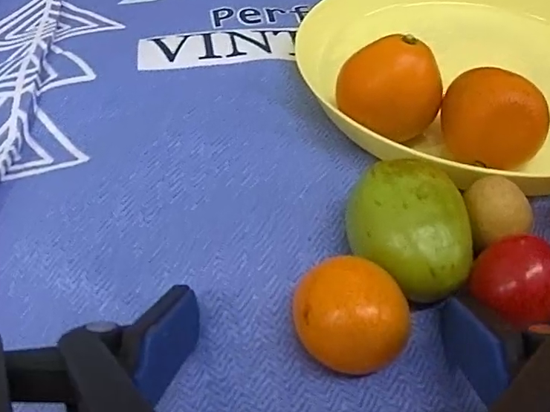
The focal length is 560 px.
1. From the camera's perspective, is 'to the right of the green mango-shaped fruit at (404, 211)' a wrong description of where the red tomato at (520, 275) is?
No
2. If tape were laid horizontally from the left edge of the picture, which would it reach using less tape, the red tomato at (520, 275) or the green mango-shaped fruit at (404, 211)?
The green mango-shaped fruit
